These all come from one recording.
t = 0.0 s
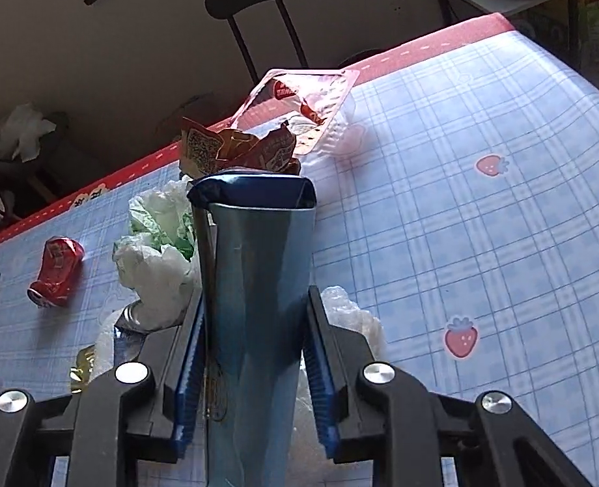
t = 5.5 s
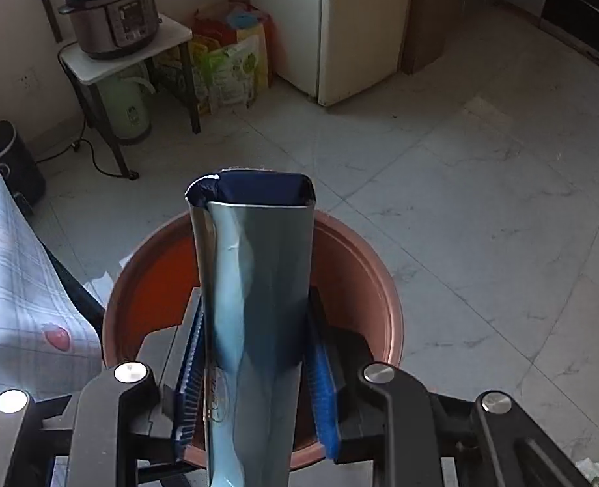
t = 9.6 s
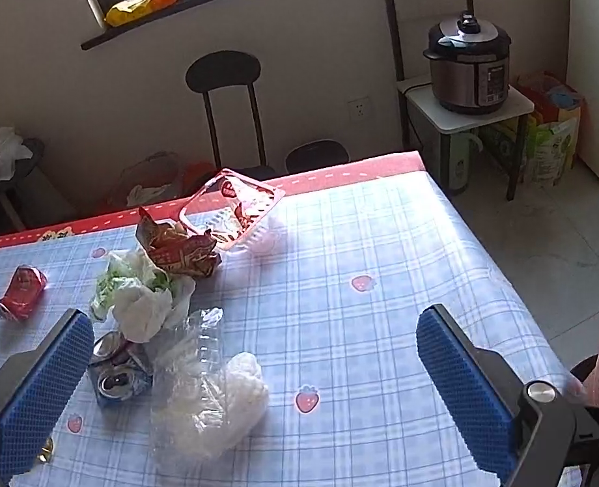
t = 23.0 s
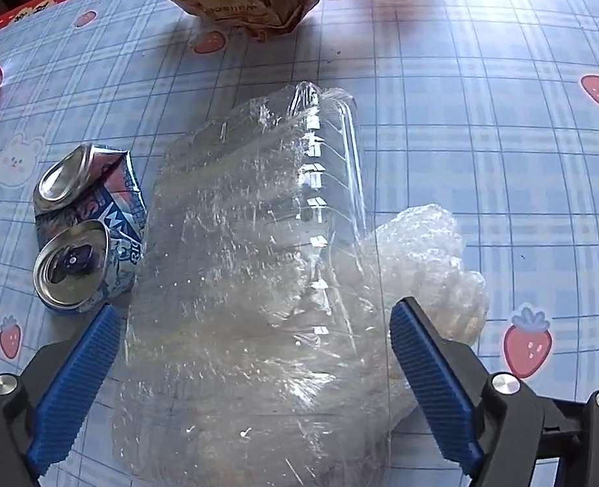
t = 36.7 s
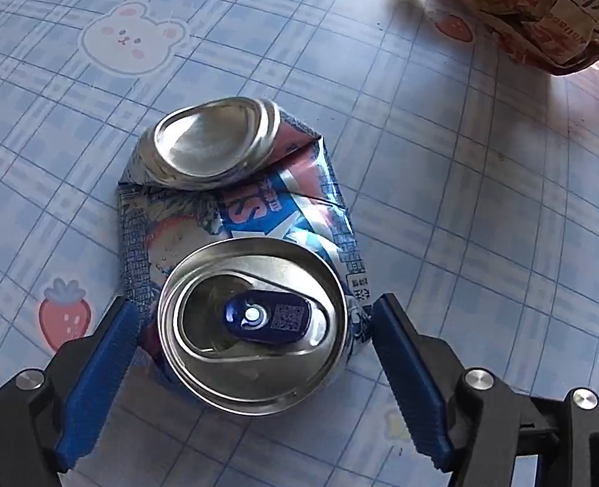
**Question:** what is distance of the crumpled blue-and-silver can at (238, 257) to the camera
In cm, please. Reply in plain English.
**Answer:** That's 12.0 cm.

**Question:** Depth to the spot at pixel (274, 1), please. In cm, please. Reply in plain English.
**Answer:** Its depth is about 19.6 cm.

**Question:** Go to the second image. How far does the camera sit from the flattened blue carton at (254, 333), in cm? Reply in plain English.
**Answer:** Around 9.8 cm.

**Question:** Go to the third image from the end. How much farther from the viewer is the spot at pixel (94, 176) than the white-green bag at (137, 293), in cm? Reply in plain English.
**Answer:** Something like 100.7 cm.

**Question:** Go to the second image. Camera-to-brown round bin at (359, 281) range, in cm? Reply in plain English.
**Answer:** Approximately 37.9 cm.

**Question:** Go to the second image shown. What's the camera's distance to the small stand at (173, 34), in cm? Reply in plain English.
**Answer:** 107.3 cm.

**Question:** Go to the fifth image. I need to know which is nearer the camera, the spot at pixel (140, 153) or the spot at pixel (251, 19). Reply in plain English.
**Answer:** The spot at pixel (140, 153).

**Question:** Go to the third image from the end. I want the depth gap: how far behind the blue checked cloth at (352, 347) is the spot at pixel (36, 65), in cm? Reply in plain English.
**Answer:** Looks like 64.3 cm.

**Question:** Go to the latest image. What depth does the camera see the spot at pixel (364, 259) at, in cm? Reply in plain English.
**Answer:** It's about 15.3 cm away.

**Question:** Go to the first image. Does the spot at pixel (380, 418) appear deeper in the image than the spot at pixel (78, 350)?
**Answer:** No.

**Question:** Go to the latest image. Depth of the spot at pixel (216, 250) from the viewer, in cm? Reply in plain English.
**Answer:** I'd say 11.9 cm.

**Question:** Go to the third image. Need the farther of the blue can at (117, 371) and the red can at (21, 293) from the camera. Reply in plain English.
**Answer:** The red can is farther.

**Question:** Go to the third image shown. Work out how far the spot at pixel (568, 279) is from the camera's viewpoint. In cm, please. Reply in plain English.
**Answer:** Roughly 114.8 cm from the viewpoint.

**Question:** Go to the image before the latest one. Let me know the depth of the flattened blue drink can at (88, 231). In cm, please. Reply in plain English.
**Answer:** Estimated at 19.3 cm.

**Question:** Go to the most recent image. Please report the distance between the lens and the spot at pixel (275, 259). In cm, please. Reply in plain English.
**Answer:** It's about 12.0 cm away.

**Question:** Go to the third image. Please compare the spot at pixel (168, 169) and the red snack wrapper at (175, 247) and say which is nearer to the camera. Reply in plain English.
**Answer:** The red snack wrapper at (175, 247), it seems.

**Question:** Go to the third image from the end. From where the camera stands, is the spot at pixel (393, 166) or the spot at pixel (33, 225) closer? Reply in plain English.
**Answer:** The spot at pixel (393, 166).

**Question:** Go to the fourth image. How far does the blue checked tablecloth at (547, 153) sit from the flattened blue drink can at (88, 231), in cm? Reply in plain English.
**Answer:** About 24.6 cm.

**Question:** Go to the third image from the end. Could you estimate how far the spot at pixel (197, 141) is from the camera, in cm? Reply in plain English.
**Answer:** Maybe 142.9 cm.

